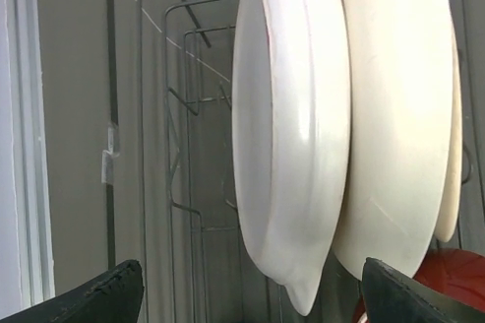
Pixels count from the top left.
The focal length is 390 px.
**Question:** From the fingertips, how far forward (along the gripper axis) is the cream plate @ (292, 66) in centimetres?
**Answer:** Approximately 5.9 cm

**Question:** how much to nudge the hand left or right for the cream plate @ (292, 66)
(Unit: centimetres)
**Answer:** Right by 1.6 cm

